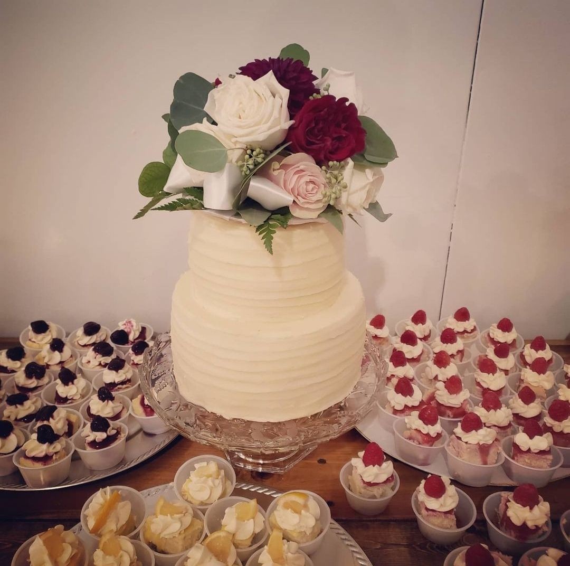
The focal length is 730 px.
How far off is the two-tier white cake located at (266, 321) from the top tier of cake located at (263, 273)?
2.1 inches
What depth does the camera see the two-tier white cake located at (266, 321) at?
29.6 inches
depth from camera for the clear plastic dessert cup located at (323, 521)
31.7 inches
Looking at this photo, what's the depth of the flower bouquet cake topper?
27.5 inches
What is the distance between the camera and the top tier of cake located at (263, 273)?
28.7 inches
Compare the whipped cream swirl located at (372, 470) with point (451, 178): which one is closer to the camera?
the whipped cream swirl located at (372, 470)
Does point (80, 120) sit beyond the 60 inches mark from the camera? Return a boolean.
false
how far away is the glass cake stand from the camera in this shot
31.5 inches
